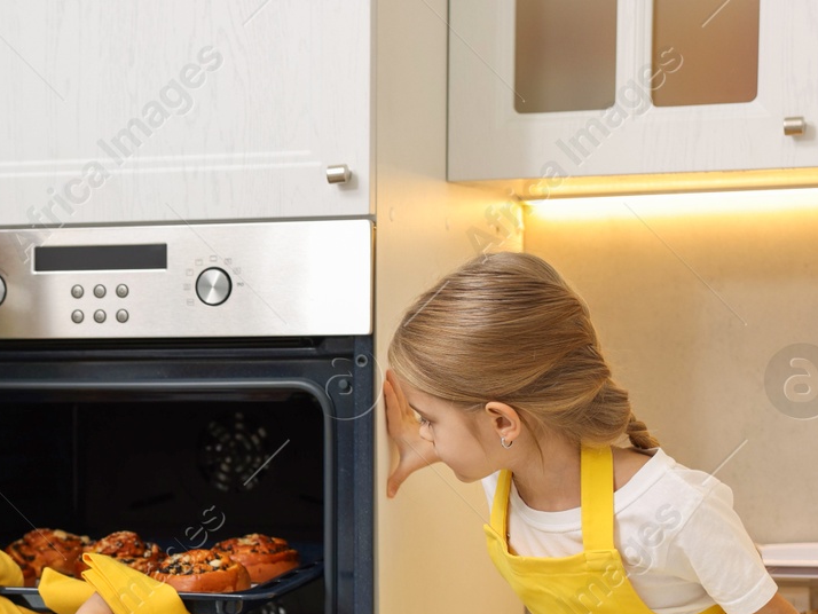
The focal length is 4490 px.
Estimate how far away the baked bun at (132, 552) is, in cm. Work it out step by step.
Endpoints: (94, 542), (158, 567)
True size ≈ 7.4 cm
Apparent size = sqrt((158 - 94)^2 + (567 - 542)^2) = 69 px
Distance from the camera = focal length * true size / apparent size = 4490 * 7.4 / 69 = 481.5 cm
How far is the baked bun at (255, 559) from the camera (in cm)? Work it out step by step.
Endpoints: (216, 549), (296, 550)
True size ≈ 8.4 cm
Apparent size = sqrt((296 - 216)^2 + (550 - 549)^2) = 80 px
Distance from the camera = focal length * true size / apparent size = 4490 * 8.4 / 80 = 471.4 cm
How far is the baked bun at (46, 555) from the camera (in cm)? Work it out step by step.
Endpoints: (9, 556), (89, 541)
True size ≈ 8.7 cm
Apparent size = sqrt((89 - 9)^2 + (556 - 541)^2) = 81 px
Distance from the camera = focal length * true size / apparent size = 4490 * 8.7 / 81 = 482.3 cm
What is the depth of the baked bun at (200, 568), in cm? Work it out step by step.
Endpoints: (150, 574), (249, 576)
True size ≈ 10.3 cm
Apparent size = sqrt((249 - 150)^2 + (576 - 574)^2) = 99 px
Distance from the camera = focal length * true size / apparent size = 4490 * 10.3 / 99 = 467.1 cm
